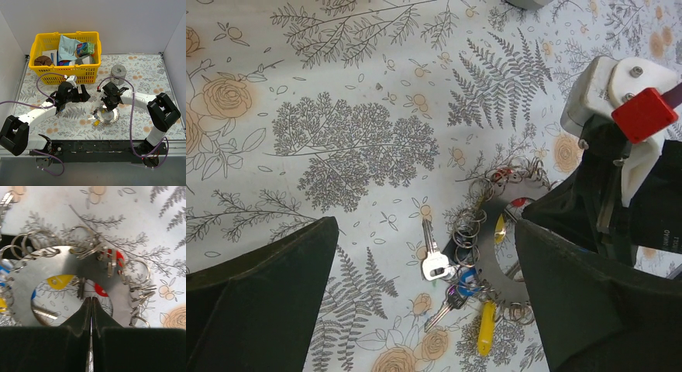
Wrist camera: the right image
**Question:** Depth estimate for the yellow tag at x=485, y=329, please.
1) 27.9 centimetres 2) 16.4 centimetres
**Answer:** 1

**Question:** Depth estimate for the spot at pixel x=433, y=312, please.
1) 26.5 centimetres 2) 14.2 centimetres
**Answer:** 1

**Question:** Depth estimate for the silver key at x=433, y=257, please.
1) 9.4 centimetres 2) 44.6 centimetres 3) 26.5 centimetres 4) 15.8 centimetres
**Answer:** 3

**Question:** Depth estimate for the spot at pixel x=506, y=66, please.
1) 31.3 centimetres 2) 61.6 centimetres
**Answer:** 1

**Question:** Depth estimate for the spot at pixel x=325, y=58, please.
1) 46.2 centimetres 2) 22.7 centimetres
**Answer:** 2

**Question:** Depth estimate for the spot at pixel x=412, y=309, please.
1) 25.6 centimetres 2) 54.6 centimetres
**Answer:** 1

